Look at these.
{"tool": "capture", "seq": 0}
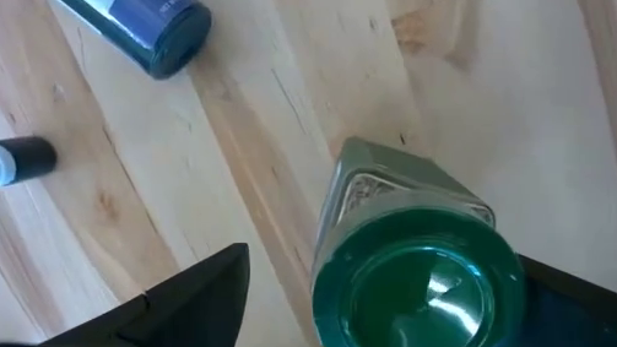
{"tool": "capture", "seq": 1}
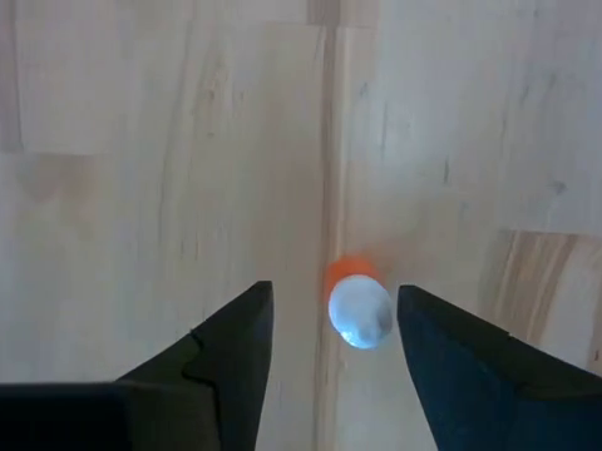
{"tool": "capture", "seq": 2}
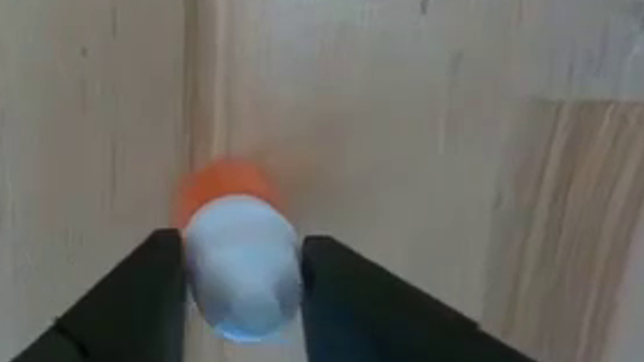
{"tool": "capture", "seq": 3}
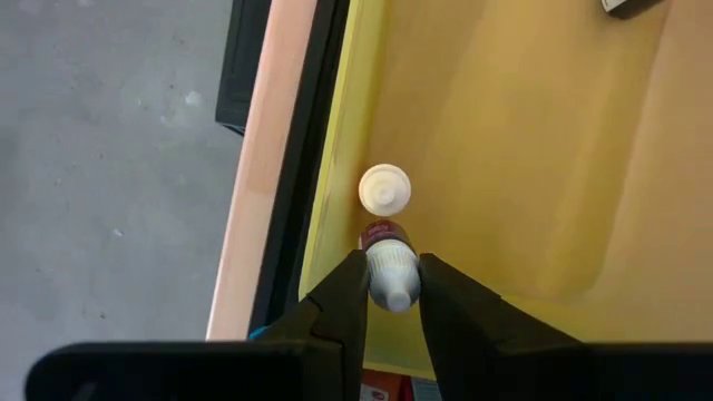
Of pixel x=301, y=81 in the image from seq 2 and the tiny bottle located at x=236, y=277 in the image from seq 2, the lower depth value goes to the tiny bottle located at x=236, y=277 in the image from seq 2.
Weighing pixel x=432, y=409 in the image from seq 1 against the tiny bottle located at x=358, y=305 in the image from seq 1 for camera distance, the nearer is pixel x=432, y=409 in the image from seq 1.
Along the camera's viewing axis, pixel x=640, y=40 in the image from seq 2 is 6 inches out.
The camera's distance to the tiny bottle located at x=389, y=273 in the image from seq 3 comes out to 4 inches.
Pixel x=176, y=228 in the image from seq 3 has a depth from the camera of 40 inches.
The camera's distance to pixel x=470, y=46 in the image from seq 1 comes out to 5 inches.
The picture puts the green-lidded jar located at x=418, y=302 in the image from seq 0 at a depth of 3 inches.
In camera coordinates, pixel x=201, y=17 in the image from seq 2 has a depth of 5 inches.
